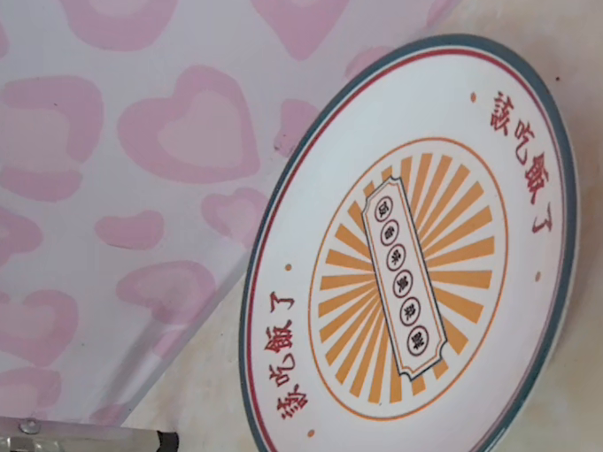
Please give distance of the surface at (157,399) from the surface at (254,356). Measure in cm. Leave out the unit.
14.8
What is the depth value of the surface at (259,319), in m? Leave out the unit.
0.327
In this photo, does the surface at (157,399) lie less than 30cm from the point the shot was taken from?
no
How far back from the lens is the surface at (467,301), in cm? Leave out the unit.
23.3
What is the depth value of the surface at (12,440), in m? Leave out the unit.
0.350
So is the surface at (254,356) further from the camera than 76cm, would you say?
no
